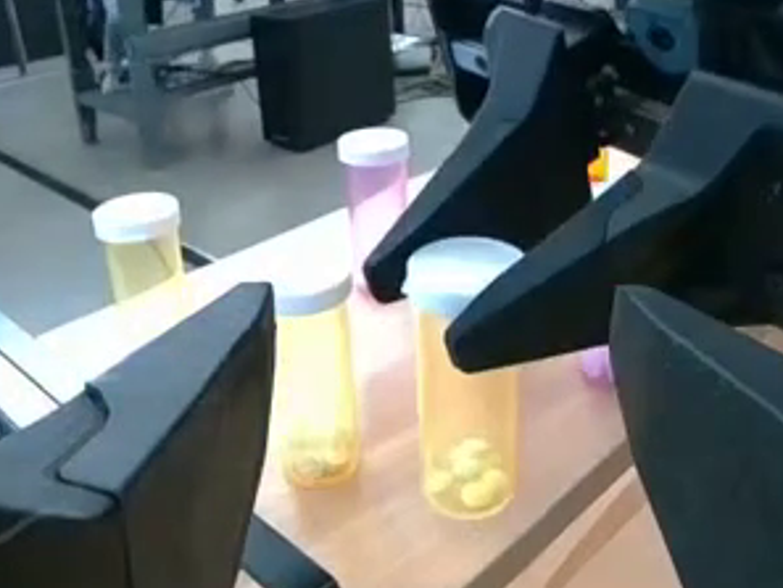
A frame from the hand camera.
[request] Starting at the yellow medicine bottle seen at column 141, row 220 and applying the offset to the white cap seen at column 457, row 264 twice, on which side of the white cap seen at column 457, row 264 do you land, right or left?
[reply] Right.
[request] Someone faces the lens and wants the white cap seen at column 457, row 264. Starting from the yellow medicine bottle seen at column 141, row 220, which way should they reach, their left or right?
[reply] Left.
